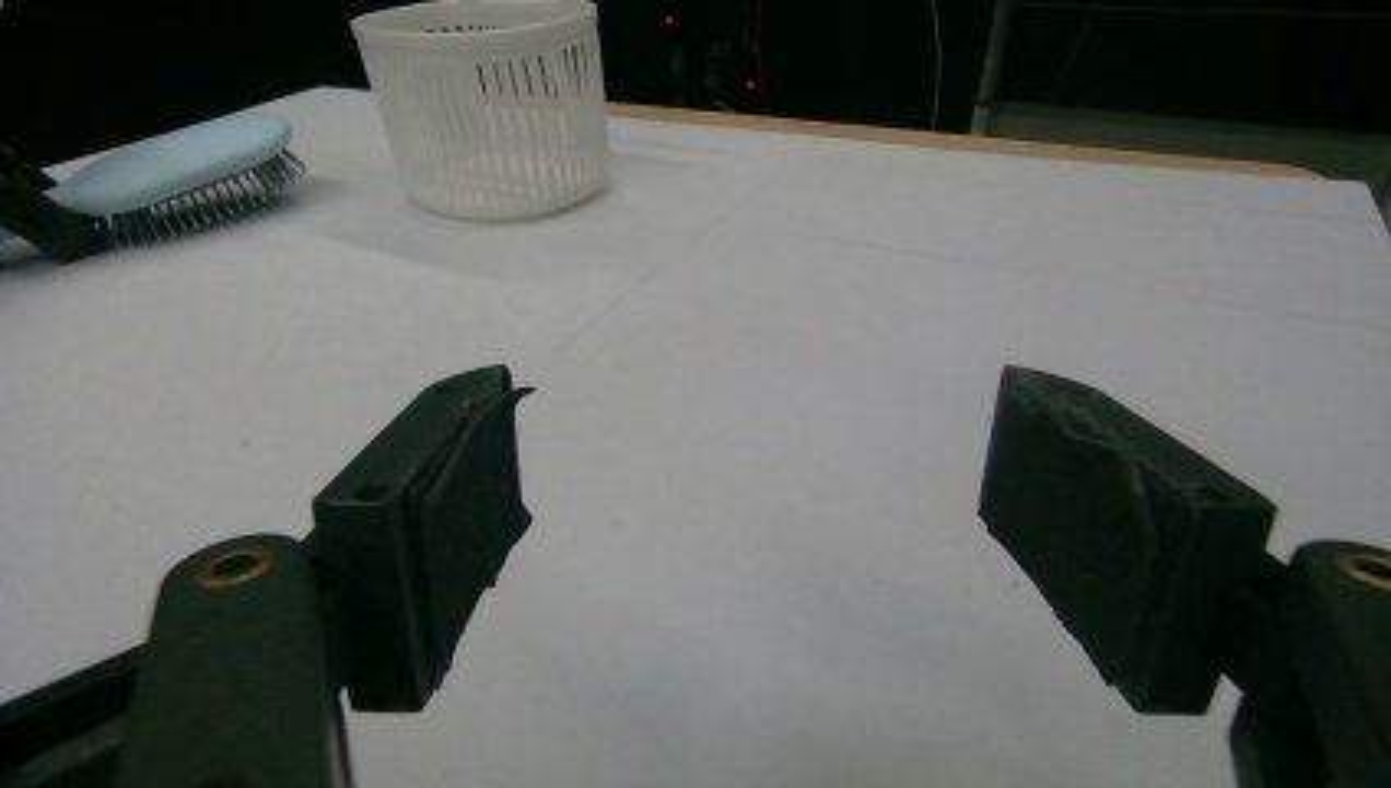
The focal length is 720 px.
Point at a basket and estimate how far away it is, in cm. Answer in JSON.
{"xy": [487, 113], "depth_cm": 34.1}
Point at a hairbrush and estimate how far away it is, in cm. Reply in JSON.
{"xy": [165, 162], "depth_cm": 38.8}
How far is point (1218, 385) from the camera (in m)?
0.236
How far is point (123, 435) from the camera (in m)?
0.247
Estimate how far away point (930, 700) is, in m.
0.153
